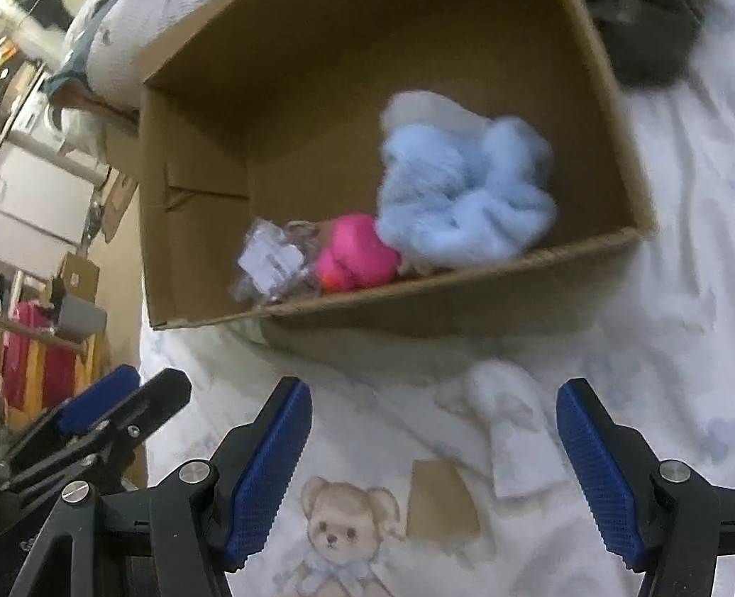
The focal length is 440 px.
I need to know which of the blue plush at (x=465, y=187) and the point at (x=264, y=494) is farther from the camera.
blue plush at (x=465, y=187)
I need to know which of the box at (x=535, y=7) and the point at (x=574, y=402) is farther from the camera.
box at (x=535, y=7)
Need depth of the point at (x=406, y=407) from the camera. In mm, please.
237
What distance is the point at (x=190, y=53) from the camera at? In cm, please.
25
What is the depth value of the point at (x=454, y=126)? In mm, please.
202
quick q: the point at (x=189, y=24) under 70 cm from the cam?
Yes.
